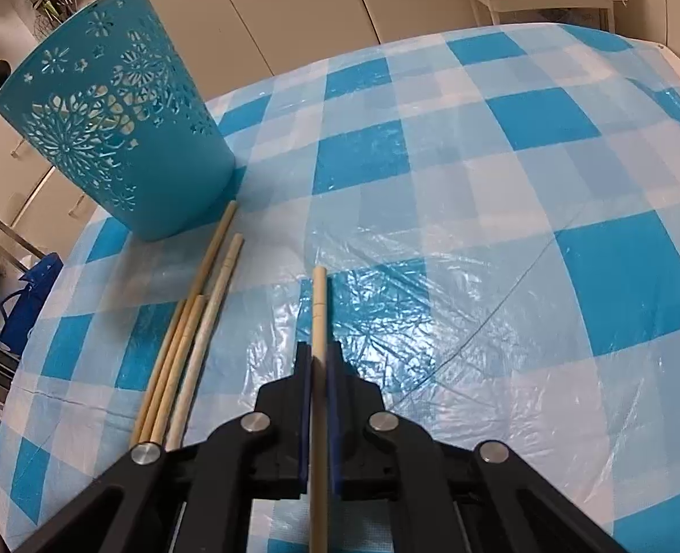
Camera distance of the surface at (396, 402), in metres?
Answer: around 0.114 m
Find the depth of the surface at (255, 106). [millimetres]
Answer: around 299 mm
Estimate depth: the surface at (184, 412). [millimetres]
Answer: around 139 mm
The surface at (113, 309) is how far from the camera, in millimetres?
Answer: around 205 mm
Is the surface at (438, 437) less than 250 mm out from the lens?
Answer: yes
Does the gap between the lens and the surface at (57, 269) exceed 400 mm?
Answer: yes
